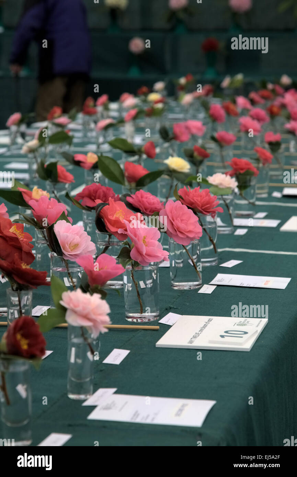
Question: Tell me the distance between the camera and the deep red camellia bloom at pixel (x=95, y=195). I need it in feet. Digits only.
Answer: 7.6

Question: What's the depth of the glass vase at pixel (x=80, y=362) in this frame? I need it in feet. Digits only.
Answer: 5.6

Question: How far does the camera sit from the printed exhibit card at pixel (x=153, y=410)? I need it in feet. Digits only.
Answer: 5.4

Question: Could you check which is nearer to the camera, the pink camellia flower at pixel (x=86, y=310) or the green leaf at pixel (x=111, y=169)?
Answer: pink camellia flower

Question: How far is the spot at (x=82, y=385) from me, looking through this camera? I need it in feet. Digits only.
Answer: 5.6

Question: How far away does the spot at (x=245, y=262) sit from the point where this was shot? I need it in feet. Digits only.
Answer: 8.1

